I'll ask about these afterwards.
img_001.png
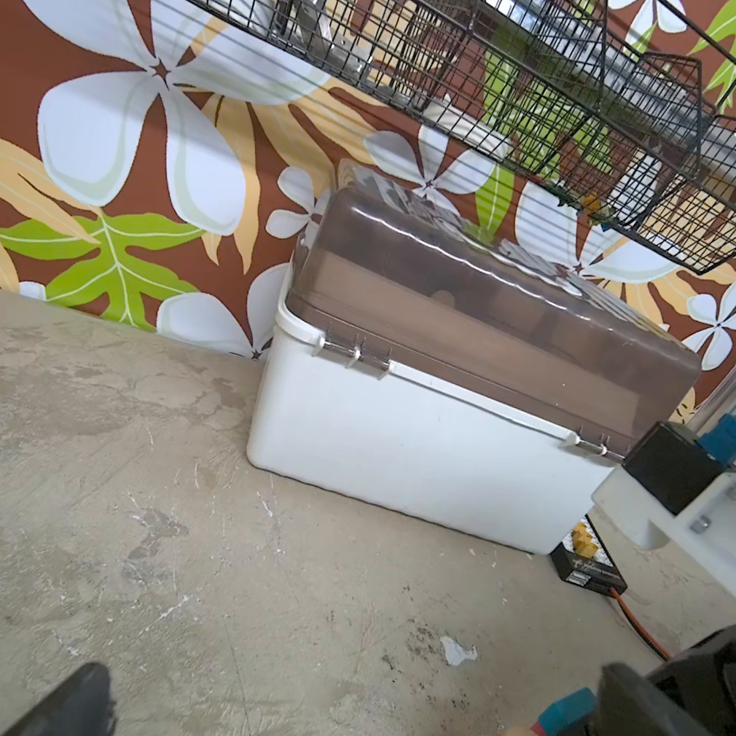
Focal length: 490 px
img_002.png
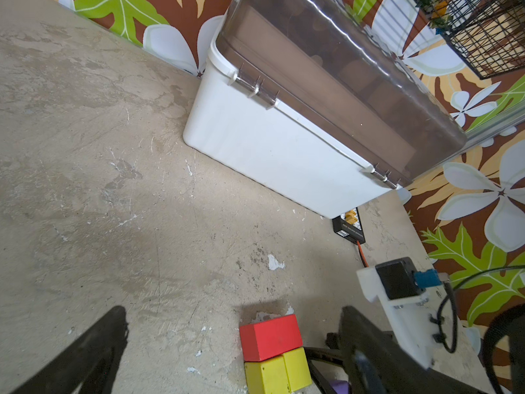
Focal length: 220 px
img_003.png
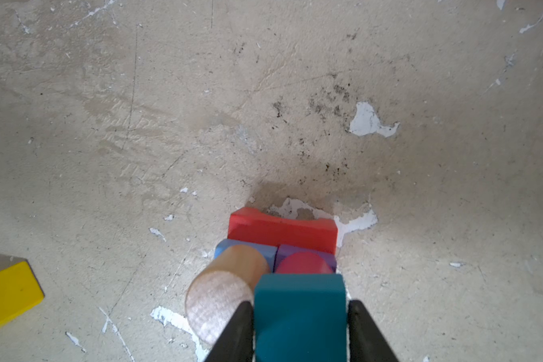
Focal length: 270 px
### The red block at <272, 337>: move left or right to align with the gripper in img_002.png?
Left

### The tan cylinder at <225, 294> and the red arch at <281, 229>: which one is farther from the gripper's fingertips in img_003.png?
The red arch

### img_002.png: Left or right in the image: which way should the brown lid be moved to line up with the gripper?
Left

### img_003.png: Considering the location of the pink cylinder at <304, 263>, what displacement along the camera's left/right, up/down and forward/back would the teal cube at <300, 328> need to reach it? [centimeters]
0.2 centimeters to the right; 0.7 centimeters up; 3.4 centimeters forward

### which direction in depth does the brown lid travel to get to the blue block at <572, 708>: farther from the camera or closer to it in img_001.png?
Closer

